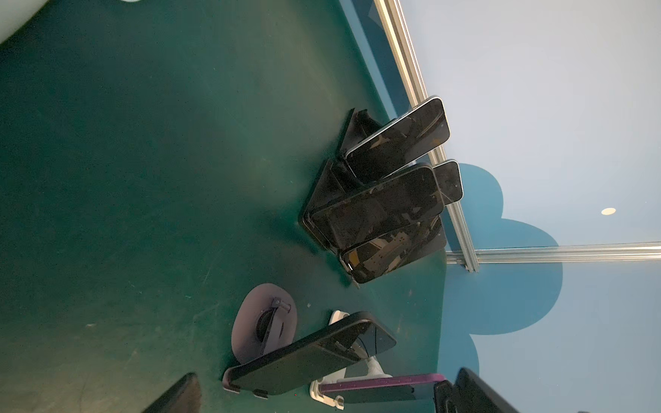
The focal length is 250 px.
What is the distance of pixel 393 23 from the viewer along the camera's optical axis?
1.454 ft

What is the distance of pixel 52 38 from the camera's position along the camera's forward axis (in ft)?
0.532

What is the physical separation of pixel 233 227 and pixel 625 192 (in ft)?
2.846

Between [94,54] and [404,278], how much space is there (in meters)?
0.565

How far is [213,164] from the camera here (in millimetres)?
233

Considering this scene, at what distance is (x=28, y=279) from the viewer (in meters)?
0.134

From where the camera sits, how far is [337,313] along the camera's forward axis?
13.55 inches

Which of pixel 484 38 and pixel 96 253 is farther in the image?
pixel 484 38

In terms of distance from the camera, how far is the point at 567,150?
0.573m

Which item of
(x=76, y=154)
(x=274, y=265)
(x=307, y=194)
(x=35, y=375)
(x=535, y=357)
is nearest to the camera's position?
(x=35, y=375)

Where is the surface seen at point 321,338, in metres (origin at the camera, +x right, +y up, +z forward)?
(-0.007, -0.094, 0.184)

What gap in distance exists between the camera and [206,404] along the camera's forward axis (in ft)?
0.645

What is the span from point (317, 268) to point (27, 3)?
0.983 feet

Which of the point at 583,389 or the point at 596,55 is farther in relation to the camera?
the point at 583,389

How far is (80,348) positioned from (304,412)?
235mm

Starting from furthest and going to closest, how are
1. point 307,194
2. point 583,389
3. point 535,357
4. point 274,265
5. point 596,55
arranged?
point 535,357, point 583,389, point 596,55, point 307,194, point 274,265

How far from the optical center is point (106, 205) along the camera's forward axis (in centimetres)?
16.8

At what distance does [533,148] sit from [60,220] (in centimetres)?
77.0

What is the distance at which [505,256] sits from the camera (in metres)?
0.863

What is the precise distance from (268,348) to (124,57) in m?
0.253

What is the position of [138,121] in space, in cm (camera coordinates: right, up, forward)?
(-14.2, 5.7, 19.1)

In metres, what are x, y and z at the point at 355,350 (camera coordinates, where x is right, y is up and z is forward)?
(0.021, -0.115, 0.205)

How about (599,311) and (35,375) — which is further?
(599,311)
